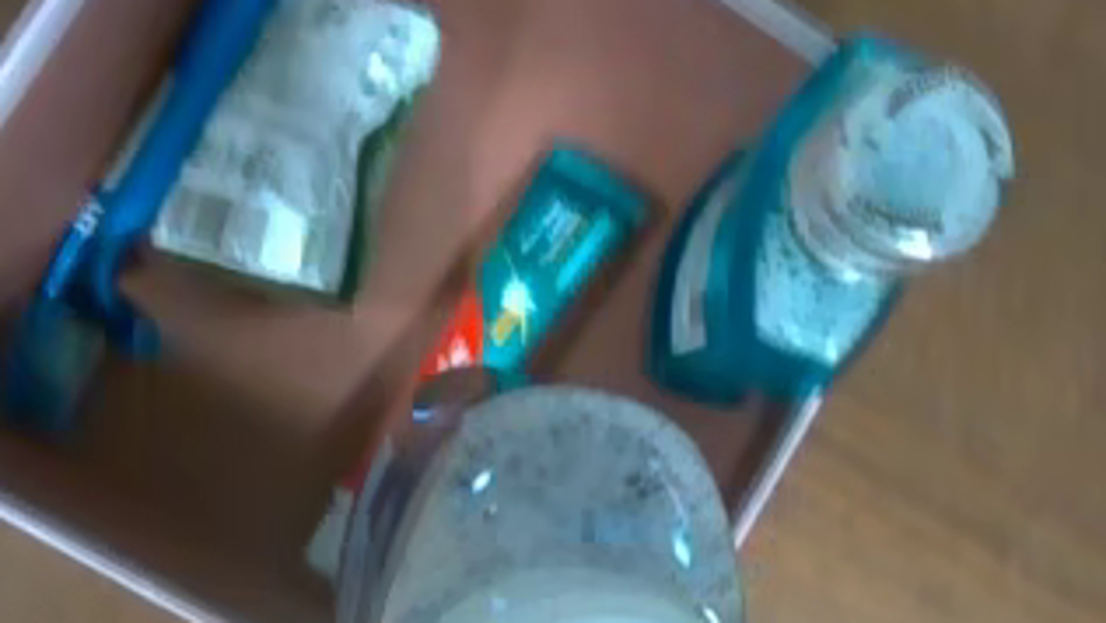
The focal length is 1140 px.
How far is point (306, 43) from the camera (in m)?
0.31
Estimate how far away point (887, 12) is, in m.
0.37
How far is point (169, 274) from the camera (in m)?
0.33
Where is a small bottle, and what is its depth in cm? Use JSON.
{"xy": [855, 197], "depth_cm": 18.9}
